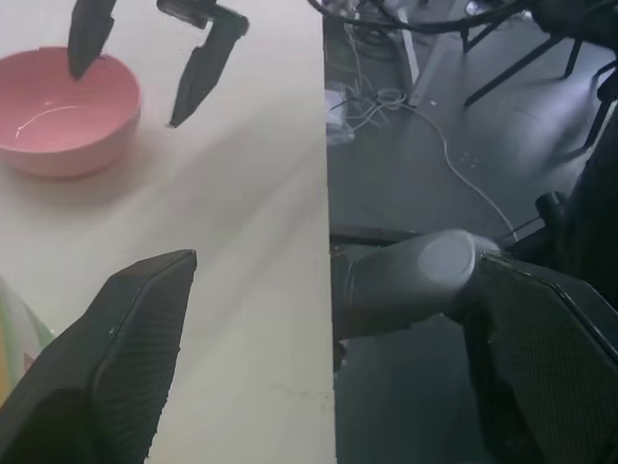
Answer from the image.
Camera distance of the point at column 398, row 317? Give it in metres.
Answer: Estimated at 0.48 metres.
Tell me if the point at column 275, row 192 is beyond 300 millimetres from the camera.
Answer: yes
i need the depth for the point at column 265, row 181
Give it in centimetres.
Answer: I'd estimate 39 centimetres.
